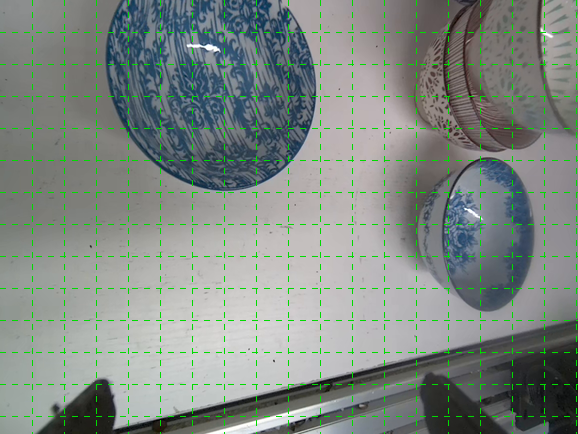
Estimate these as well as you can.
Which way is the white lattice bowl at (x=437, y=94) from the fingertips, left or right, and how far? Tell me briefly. Looks like 13cm right.
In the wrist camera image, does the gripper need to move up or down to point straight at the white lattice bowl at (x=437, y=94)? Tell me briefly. Looks like up.
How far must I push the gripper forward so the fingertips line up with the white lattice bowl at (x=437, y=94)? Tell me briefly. 21cm ahead.
